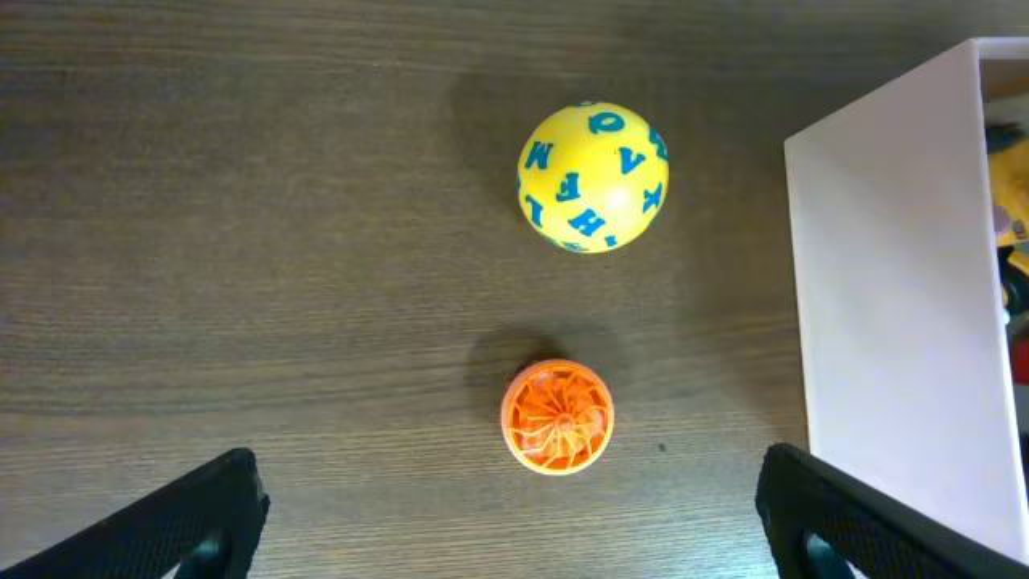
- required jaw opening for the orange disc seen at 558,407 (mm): 51
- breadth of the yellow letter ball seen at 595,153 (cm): 6.2
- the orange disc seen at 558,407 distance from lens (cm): 23.3
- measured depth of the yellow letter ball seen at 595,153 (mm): 205
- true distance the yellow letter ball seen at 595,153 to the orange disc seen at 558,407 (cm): 11.0
